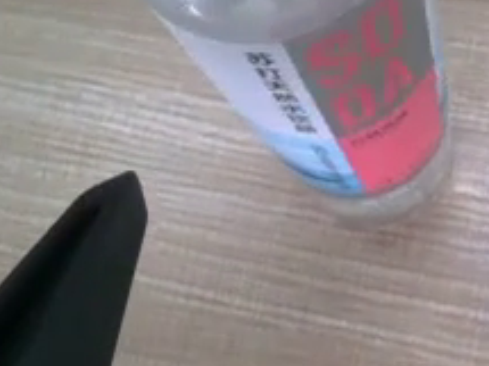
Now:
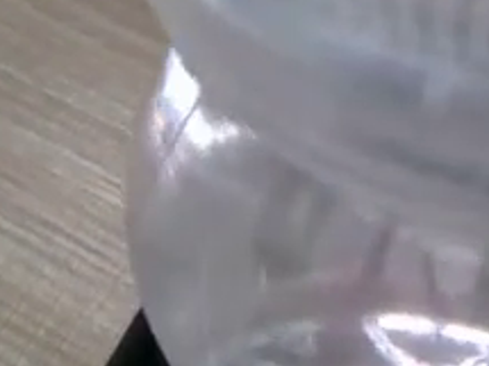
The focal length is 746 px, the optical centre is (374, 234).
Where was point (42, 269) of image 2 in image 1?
[64, 106]
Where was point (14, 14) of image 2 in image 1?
out of view
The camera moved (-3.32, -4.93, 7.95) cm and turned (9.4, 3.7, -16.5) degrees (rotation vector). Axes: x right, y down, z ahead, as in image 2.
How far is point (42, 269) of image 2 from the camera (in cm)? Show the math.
In image 1: (64, 106)
Lens distortion: small
Without the rotation = (64, 106) rotated by (-9.4, -3.7, 16.5) degrees = (47, 137)
Parallax in y = 137 - 269 = -132 px
Pixels from centre = 137 - 234 = -97 px
Depth = (focal length * move down - pixels from centre * move ahead) / parallax = (746 * (-4.93) - (-97) * 7.95) / (-132) = (-3677.78 - (-771.15)) / (-132) = -2906.63 / (-132) = 22.0 cm
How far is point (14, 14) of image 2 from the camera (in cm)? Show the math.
In image 1: out of view, so can't triangulate
Depth by eye ~ 25.6 cm
